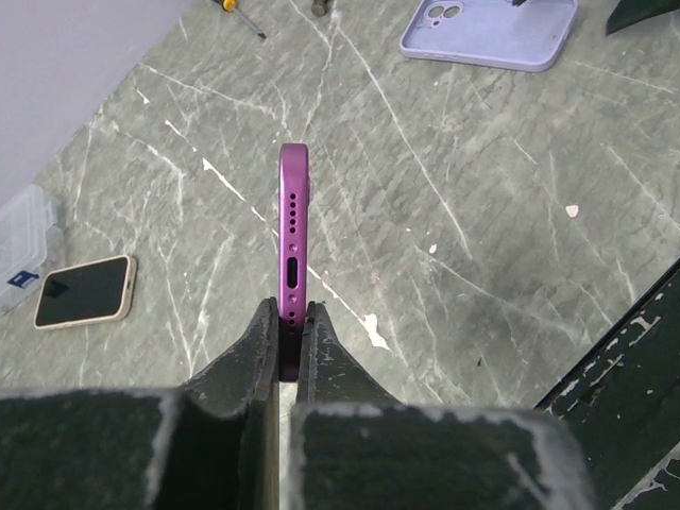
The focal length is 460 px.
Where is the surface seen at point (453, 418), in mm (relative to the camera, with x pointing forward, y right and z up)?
(34, 8, -12)

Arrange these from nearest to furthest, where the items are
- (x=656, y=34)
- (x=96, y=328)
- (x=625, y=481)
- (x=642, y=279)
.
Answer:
(x=625, y=481) < (x=642, y=279) < (x=656, y=34) < (x=96, y=328)

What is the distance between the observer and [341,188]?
44.3 cm

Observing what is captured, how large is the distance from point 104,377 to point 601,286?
0.471 metres

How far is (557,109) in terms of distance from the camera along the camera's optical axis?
0.385m

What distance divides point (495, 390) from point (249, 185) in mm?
318

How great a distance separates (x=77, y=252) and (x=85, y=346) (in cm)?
13.9

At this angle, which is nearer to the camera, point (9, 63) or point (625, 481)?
point (625, 481)

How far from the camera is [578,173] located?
0.359 meters

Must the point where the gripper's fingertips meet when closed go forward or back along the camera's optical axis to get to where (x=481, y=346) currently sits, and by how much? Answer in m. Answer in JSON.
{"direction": "forward", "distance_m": 0.190}

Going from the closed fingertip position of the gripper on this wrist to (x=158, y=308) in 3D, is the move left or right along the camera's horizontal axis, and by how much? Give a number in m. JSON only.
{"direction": "left", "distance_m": 0.181}

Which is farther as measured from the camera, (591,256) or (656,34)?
(656,34)

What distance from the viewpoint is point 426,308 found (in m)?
0.366

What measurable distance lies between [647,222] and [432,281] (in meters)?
0.153

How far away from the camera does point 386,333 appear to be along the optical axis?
37.1cm

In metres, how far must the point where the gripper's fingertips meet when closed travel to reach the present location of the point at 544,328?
0.240

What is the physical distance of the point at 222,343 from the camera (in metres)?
0.431

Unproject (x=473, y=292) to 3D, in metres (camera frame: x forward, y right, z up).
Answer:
(0.356, 0.102, -0.029)

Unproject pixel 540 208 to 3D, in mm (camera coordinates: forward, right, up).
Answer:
(360, 154, 36)

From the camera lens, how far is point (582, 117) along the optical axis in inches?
14.73

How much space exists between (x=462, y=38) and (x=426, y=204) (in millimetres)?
178

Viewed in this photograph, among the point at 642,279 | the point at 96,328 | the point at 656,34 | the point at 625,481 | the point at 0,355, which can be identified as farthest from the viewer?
the point at 0,355

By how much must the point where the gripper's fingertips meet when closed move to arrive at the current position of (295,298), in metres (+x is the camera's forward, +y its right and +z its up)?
(-0.026, 0.001, 0.007)

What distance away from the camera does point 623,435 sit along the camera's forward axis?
0.286 meters

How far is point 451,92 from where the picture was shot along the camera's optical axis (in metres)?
0.434

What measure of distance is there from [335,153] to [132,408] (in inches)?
17.47
